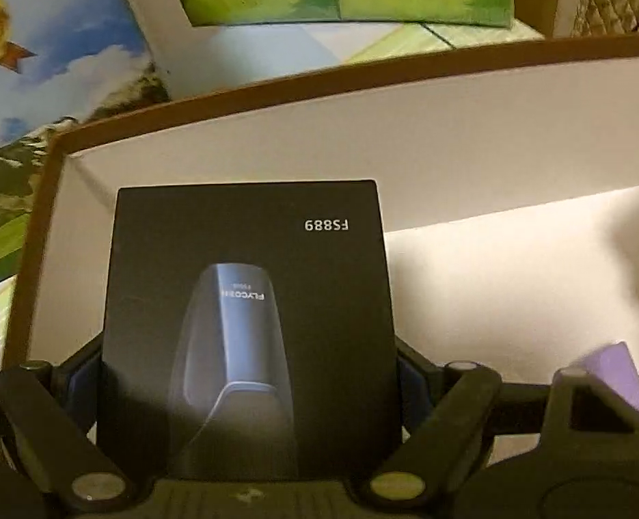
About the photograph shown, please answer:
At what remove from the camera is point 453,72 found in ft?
0.59

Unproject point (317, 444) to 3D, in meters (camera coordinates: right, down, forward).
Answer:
(0.000, 0.044, 0.116)

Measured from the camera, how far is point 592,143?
22.4cm

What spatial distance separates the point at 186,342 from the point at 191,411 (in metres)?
0.02

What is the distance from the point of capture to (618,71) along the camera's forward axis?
0.18 metres

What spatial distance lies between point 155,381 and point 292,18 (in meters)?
0.33

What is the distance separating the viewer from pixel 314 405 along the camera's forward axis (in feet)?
0.39

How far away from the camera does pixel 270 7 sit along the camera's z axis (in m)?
0.36

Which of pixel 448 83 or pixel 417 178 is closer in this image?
pixel 448 83

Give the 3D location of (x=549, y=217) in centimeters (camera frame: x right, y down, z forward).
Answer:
(12.9, -2.1, 26.4)

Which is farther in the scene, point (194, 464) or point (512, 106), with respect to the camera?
point (512, 106)

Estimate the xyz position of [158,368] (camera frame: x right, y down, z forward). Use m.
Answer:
(-0.039, 0.027, 0.119)

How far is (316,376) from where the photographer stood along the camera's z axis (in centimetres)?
12.1

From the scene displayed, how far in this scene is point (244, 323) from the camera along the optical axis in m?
0.12

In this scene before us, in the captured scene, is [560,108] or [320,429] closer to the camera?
[320,429]

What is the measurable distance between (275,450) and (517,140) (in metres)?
0.17

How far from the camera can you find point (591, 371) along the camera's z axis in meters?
0.20

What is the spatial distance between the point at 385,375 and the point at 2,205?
236 millimetres

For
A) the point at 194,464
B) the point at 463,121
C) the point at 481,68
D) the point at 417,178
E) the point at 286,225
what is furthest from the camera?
the point at 417,178

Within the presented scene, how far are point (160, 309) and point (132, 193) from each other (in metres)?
0.04

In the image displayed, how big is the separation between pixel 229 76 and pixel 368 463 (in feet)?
1.03

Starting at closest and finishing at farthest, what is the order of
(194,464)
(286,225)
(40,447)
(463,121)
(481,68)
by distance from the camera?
1. (40,447)
2. (194,464)
3. (286,225)
4. (481,68)
5. (463,121)

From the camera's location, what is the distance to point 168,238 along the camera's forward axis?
5.18 inches
